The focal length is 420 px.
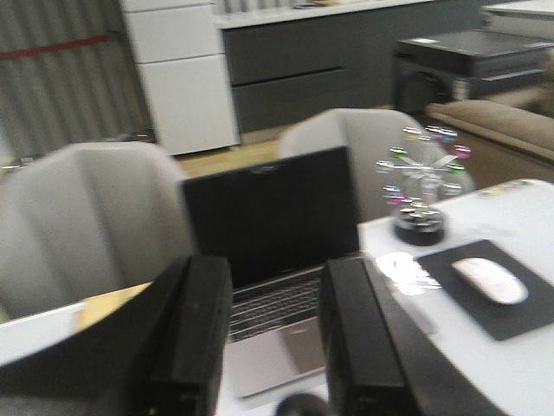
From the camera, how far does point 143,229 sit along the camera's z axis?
101.8cm

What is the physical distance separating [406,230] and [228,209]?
13.78 inches

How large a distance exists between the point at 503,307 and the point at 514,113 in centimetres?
111.1

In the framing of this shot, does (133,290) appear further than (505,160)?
No

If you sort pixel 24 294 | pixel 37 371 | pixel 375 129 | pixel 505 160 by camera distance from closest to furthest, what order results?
pixel 37 371
pixel 24 294
pixel 375 129
pixel 505 160

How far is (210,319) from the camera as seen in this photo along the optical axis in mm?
89

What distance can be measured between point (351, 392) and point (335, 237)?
0.700 meters

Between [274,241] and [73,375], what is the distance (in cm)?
67.2

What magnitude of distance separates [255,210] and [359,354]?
628 mm

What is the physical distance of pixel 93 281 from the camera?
1012 mm

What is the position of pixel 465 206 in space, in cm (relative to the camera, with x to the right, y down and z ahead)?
(40.2, 3.9, 91.6)

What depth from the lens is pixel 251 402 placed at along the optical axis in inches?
21.60

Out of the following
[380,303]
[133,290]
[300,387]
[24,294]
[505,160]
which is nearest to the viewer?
[380,303]

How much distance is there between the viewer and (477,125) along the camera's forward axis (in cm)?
160.4

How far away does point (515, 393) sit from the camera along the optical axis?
1.722ft

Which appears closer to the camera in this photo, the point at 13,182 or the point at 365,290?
the point at 365,290

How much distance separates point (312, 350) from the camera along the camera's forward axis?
0.601 metres

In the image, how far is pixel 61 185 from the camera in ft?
3.111

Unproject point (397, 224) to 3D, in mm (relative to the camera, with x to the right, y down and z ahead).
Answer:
(235, 71, 832)

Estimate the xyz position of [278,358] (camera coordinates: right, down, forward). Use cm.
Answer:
(0.1, 23.6, 59.4)

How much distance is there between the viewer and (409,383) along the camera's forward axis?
71mm

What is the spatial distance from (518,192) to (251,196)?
0.625m

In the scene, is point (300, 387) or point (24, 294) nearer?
point (300, 387)
